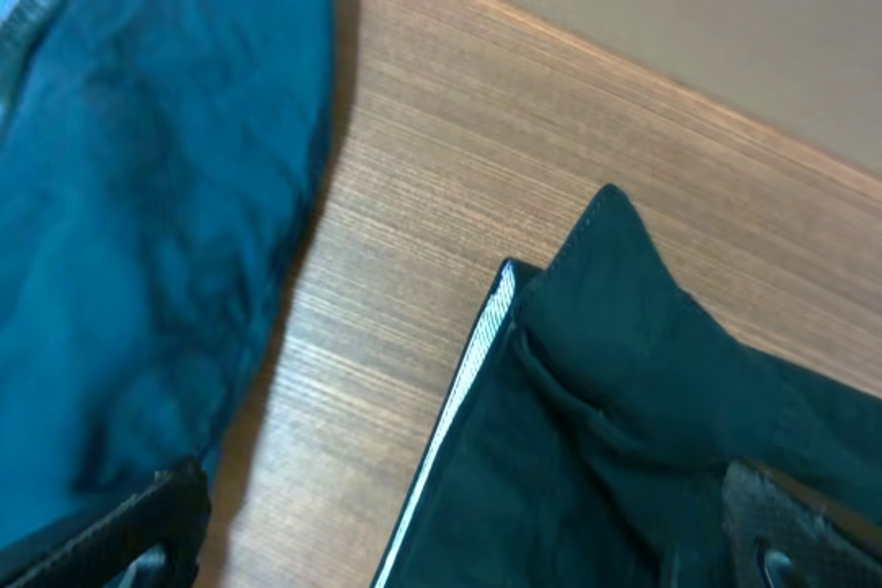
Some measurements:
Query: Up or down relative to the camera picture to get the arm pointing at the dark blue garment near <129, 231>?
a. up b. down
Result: a.
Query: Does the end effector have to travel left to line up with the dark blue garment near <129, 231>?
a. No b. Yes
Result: b.
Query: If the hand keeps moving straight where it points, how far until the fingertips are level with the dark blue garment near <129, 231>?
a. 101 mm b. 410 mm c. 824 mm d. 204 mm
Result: a.
